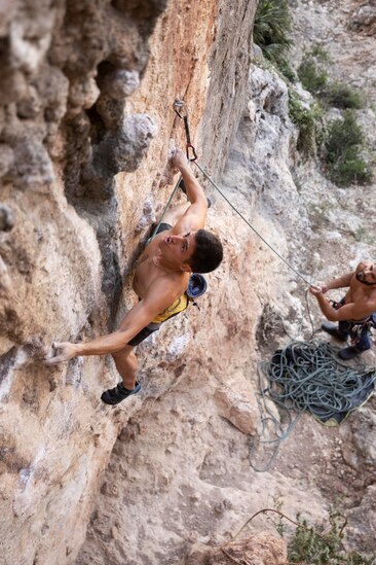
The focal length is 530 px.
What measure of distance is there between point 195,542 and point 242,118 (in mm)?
4575

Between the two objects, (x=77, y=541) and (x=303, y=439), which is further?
(x=303, y=439)

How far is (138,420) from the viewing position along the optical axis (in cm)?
431

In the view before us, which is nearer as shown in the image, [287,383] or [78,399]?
[78,399]

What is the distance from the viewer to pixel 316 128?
27.6ft

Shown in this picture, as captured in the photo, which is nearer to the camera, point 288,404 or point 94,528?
point 94,528

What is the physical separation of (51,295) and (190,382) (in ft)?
8.41

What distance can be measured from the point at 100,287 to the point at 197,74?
177cm

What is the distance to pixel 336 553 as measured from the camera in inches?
145

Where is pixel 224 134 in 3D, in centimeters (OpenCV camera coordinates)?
(37, -149, 533)

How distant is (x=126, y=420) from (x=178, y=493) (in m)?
0.72

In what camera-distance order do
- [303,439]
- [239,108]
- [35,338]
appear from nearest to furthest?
[35,338] → [303,439] → [239,108]

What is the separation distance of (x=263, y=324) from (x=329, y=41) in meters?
7.94

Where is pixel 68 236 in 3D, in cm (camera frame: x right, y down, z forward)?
(-53, -20, 231)

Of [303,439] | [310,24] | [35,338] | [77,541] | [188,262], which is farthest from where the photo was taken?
[310,24]

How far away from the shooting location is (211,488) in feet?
13.8

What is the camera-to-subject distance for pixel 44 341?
2.34m

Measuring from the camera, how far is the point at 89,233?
252 cm

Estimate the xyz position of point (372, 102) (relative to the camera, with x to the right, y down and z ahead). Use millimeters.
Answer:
(3404, -3319, 9781)

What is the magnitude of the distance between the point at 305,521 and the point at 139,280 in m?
2.24

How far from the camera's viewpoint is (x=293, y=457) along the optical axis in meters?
4.80

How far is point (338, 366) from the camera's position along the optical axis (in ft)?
18.5

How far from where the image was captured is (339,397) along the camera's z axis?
523 centimetres
